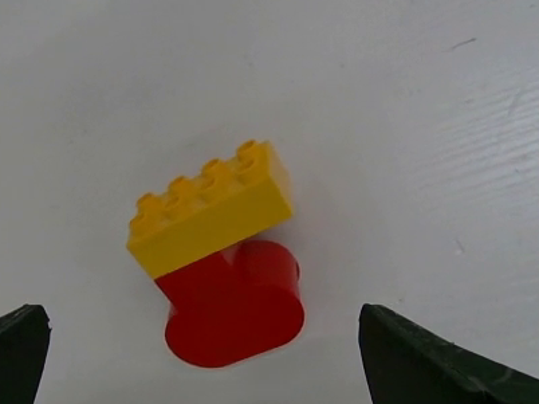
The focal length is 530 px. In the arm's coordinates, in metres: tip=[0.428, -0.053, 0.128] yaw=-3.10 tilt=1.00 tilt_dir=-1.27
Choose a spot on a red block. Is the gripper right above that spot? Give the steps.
Red block: at (237, 310)
Going straight down, the gripper lands at: (269, 307)
Error right in the image ≈ -0.013 m
Error up in the image ≈ -0.001 m
Image right, in the arm's axes = (cos(yaw), sin(yaw)) = (cos(-3.10), sin(-3.10)) = (-0.999, -0.042)
Image up, in the arm's axes = (-sin(yaw), cos(yaw)) = (0.042, -0.999)
Move = error right × image right + error up × image up = -0.013 × (-0.999, -0.042) + (-0.001) × (0.042, -0.999) = (0.013, 0.002) m
Target = tip + move = (0.428, -0.053) + (0.013, 0.002) = (0.441, -0.051) m
Distance to move = √(0.013² + 0.002²) = 0.013 m
Lined up (within 0.02 m)? 0.013 < 0.02, so yes
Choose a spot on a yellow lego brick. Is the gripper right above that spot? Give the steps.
Yellow lego brick: at (237, 197)
Going straight down, the gripper lands at: (269, 307)
Error right in the image ≈ -0.001 m
Error up in the image ≈ 0.040 m
Image right, in the arm's axes = (cos(yaw), sin(yaw)) = (cos(-3.10), sin(-3.10)) = (-0.999, -0.042)
Image up, in the arm's axes = (-sin(yaw), cos(yaw)) = (0.042, -0.999)
Move = error right × image right + error up × image up = -0.001 × (-0.999, -0.042) + 0.040 × (0.042, -0.999) = (0.003, -0.040) m
Target = tip + move = (0.428, -0.053) + (0.003, -0.040) = (0.431, -0.093) m
Distance to move = √(0.003² + (-0.040)²) = 0.040 m
Lined up (within 0.02 m)? 0.040 ≥ 0.02, so no
